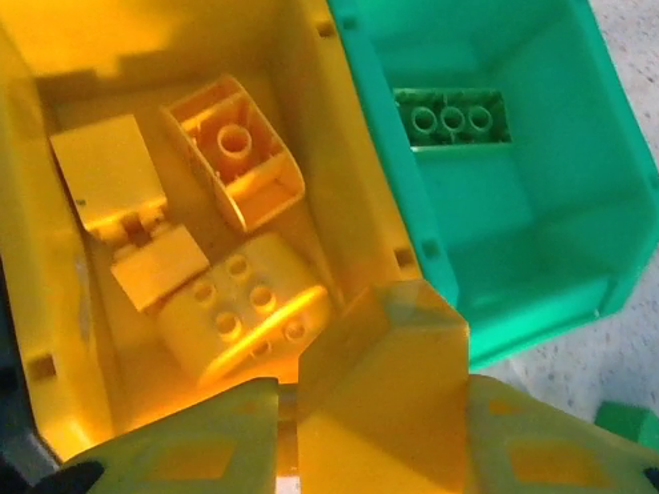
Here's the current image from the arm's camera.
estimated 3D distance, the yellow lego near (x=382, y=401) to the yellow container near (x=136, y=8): 6.6 inches
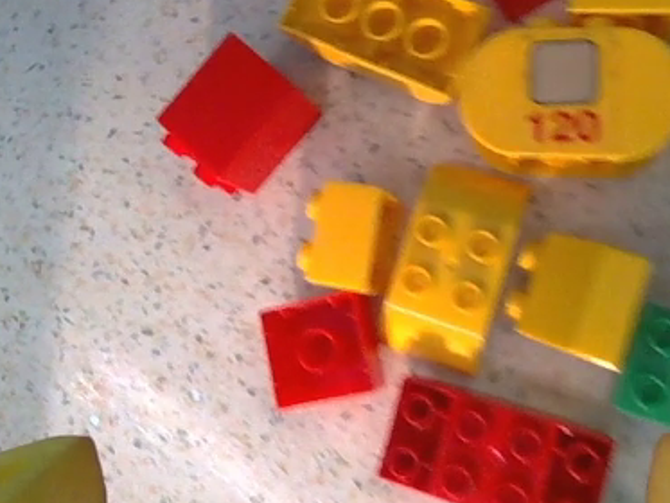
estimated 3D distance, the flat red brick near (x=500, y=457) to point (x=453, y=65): 4.7 inches
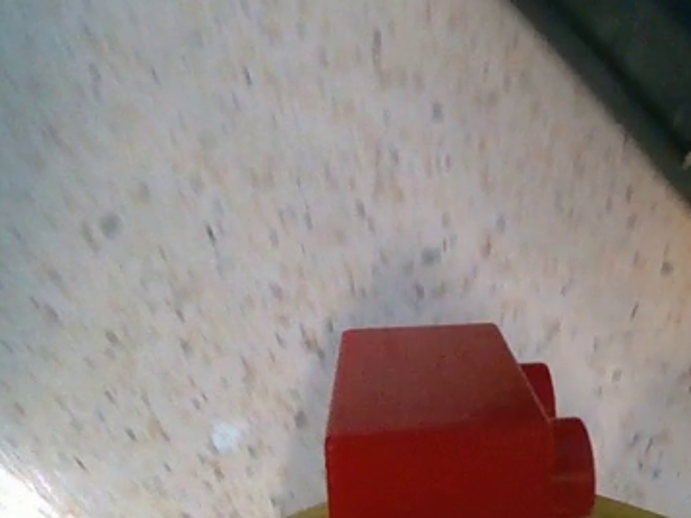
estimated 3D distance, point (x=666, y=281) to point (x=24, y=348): 6.7 inches
